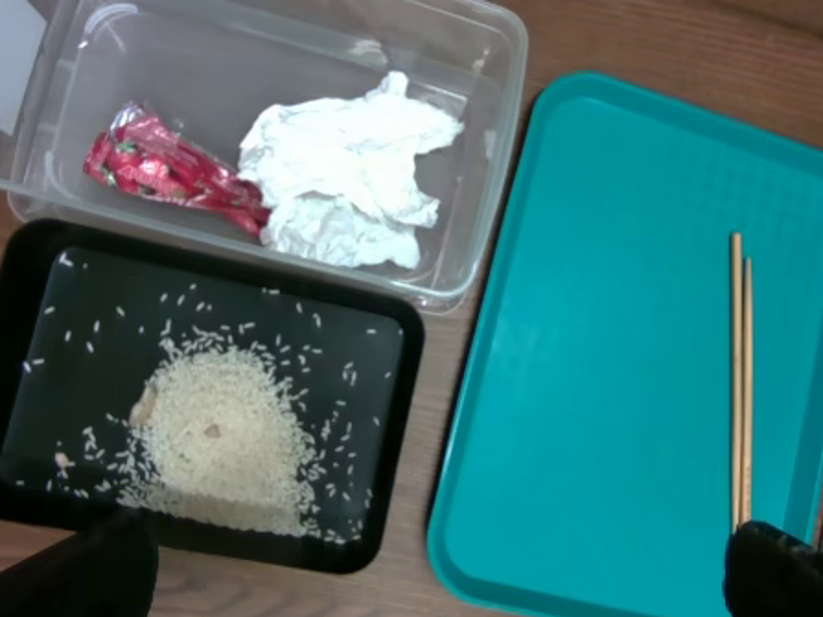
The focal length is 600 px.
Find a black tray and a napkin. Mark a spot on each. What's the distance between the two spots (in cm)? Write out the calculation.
Black tray: at (0, 406), depth ≈ 39.0 cm
Napkin: at (347, 175), depth ≈ 40.8 cm
Gap across the image ≈ 27.4 cm
Depth gap = 40.8 - 39.0 = 1.8 cm
Straight-line distance = sqrt(gap across the image^2 + depth gap^2) = sqrt(27.4^2 + 1.8^2) = 27.5 cm
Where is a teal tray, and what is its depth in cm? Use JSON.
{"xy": [628, 369], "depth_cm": 47.2}
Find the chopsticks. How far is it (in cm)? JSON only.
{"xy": [742, 369], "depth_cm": 48.7}
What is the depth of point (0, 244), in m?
0.404
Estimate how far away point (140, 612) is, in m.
0.092
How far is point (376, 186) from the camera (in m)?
0.412
